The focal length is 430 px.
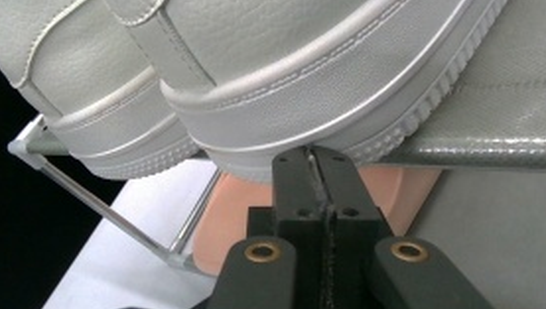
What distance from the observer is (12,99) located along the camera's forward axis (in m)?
1.060

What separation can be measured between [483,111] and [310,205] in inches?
2.40

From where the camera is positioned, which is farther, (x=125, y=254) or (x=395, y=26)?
(x=125, y=254)

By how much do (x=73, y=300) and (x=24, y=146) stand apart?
9.80 inches

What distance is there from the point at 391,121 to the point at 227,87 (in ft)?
0.140

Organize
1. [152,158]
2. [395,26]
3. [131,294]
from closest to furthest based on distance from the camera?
[395,26]
[152,158]
[131,294]

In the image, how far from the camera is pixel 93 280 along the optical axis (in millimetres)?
495

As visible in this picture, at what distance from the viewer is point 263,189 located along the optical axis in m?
0.384

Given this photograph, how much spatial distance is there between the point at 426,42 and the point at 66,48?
0.375ft

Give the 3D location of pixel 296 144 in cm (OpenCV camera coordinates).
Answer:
(0.6, -0.3, 11.1)

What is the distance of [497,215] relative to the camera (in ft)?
0.939

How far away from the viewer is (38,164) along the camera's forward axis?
0.338 m

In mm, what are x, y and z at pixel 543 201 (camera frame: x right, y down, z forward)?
(175, 31, 276)

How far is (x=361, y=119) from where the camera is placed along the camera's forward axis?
9.9 cm

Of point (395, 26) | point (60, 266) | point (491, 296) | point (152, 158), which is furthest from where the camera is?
point (60, 266)

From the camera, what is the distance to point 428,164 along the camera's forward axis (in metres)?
0.120

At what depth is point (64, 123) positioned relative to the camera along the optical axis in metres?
0.159

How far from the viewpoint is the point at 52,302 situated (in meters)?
0.513

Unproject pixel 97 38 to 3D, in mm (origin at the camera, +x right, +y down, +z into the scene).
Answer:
(-58, -39, 142)

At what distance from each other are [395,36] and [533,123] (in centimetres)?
4.0

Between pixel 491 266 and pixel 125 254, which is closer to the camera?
pixel 491 266

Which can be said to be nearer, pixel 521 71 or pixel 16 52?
pixel 521 71

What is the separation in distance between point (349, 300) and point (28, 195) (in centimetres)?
121.8
